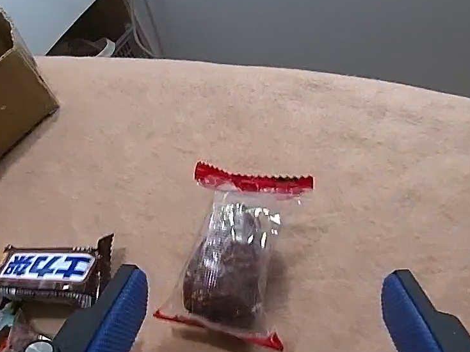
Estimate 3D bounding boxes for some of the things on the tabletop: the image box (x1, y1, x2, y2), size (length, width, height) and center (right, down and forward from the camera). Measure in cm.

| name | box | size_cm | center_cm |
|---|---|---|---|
| clear wrapped brown snack | [155, 163, 313, 350] | [6.8, 5.9, 3.0] | [-0.2, 3.3, 16.5] |

